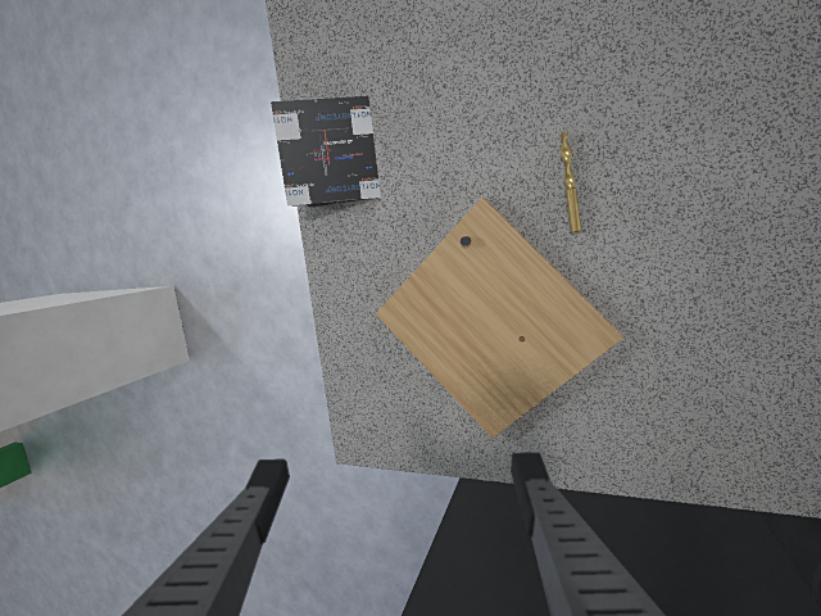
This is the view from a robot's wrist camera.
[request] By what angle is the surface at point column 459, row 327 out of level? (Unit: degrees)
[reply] 0
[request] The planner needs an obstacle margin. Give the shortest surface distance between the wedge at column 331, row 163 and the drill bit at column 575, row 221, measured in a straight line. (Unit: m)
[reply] 0.163
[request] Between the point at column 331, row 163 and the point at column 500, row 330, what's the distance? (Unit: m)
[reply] 0.217
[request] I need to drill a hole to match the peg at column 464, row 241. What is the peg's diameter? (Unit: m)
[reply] 0.008
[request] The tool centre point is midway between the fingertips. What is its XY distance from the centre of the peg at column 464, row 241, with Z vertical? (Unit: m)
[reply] 0.074
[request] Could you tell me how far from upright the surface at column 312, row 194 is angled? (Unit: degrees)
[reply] 62
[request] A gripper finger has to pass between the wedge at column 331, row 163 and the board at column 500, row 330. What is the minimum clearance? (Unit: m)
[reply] 0.074
